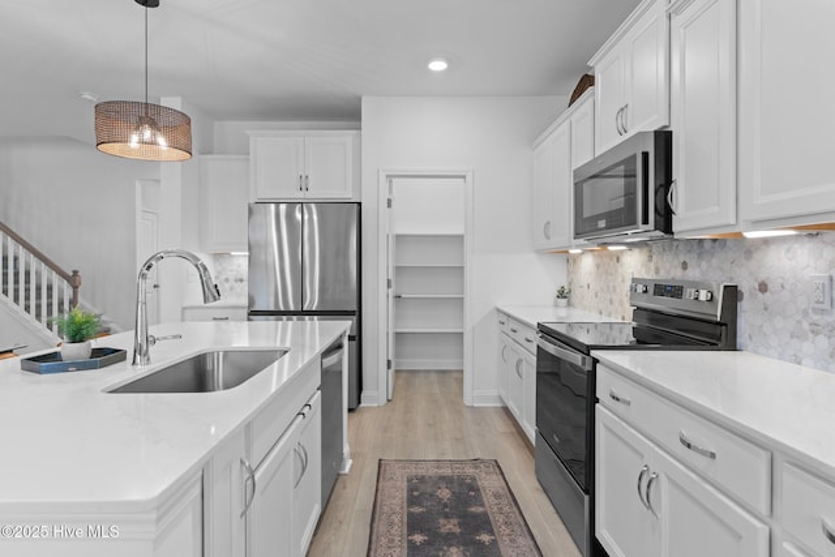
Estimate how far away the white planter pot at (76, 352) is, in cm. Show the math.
Opposite edges: (60, 352), (92, 349)
Real size ≈ 10.2 cm
Size in the image = sqrt((92 - 60)^2 + (352 - 349)^2) = 32 px
Focal length ≈ 480 px
Depth = focal length * real size / size in the image = 480 * 10.2 / 32 = 153.0 cm
